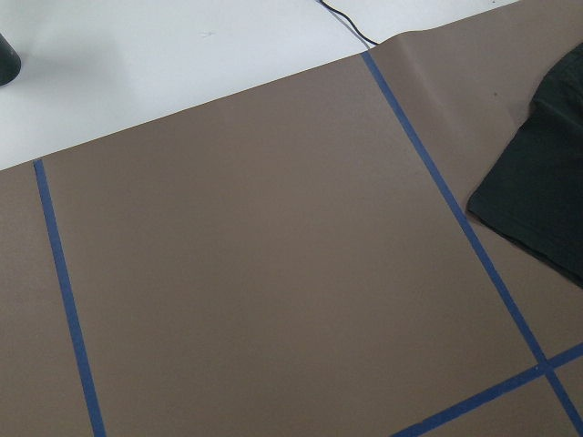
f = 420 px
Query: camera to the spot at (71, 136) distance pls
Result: Somewhere near 60 centimeters.
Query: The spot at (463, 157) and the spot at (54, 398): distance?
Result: roughly 48 centimeters
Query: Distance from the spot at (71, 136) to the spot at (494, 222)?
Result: 56 centimeters
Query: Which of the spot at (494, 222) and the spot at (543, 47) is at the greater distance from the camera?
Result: I'd go with the spot at (543, 47).
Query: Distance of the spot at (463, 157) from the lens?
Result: Looks like 48 centimeters.
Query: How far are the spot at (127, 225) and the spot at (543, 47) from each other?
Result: roughly 55 centimeters
